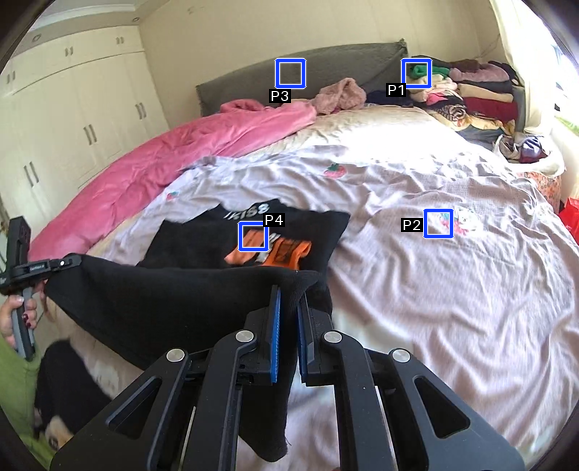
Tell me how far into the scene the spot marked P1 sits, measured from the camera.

110.0 cm or so.

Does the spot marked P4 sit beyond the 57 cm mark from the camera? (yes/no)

no

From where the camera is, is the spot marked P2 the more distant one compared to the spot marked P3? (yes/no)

no

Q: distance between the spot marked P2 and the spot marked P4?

Around 29.2 cm.

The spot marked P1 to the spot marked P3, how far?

Estimated: 112.7 cm.

